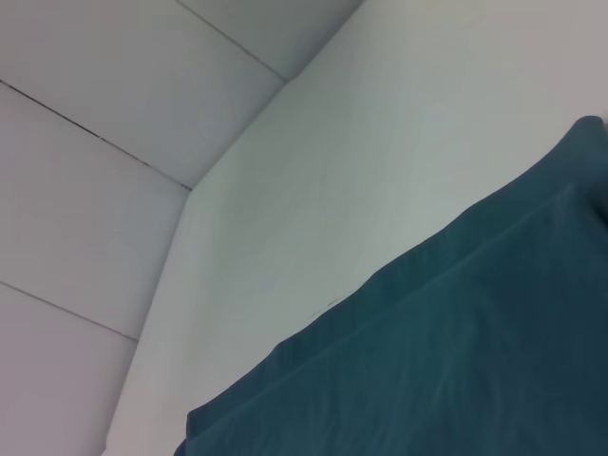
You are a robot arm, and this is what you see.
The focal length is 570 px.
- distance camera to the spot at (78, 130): 117.6cm
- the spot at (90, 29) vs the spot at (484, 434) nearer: the spot at (484, 434)
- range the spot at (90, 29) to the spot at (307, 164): 51.3cm
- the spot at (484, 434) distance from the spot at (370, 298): 18.0cm
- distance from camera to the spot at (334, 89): 82.7cm
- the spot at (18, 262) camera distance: 99.8cm
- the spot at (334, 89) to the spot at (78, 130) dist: 61.4cm
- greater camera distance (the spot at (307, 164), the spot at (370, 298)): the spot at (307, 164)
